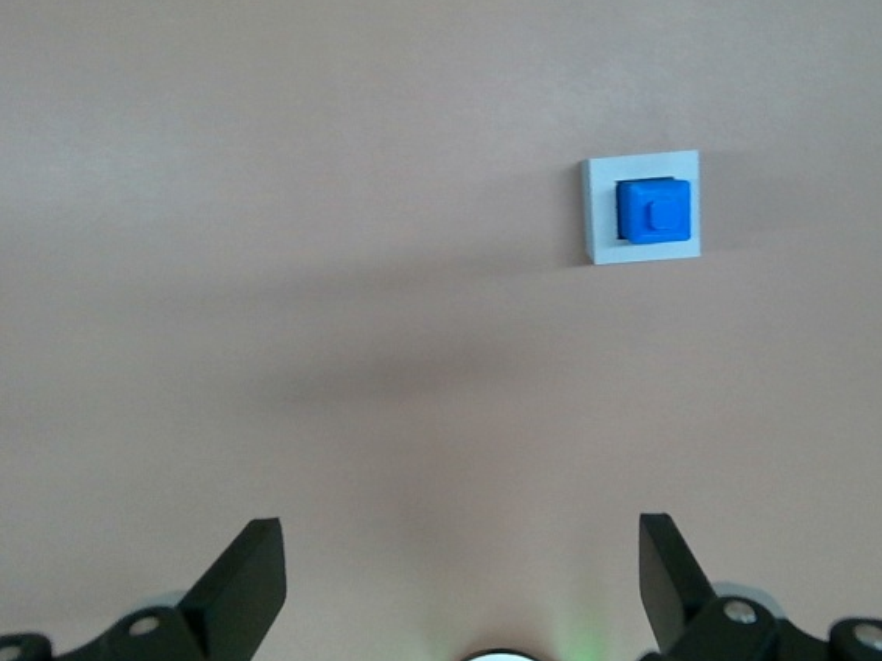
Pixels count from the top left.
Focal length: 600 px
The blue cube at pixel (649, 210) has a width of 5.6 centimeters.
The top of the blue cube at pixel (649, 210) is 13.5 centimeters above the table.
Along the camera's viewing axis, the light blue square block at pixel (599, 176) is 50.8 centimeters out.
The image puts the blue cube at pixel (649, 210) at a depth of 45.8 centimeters.
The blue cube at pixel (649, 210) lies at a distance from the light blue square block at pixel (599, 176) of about 6.9 centimeters.
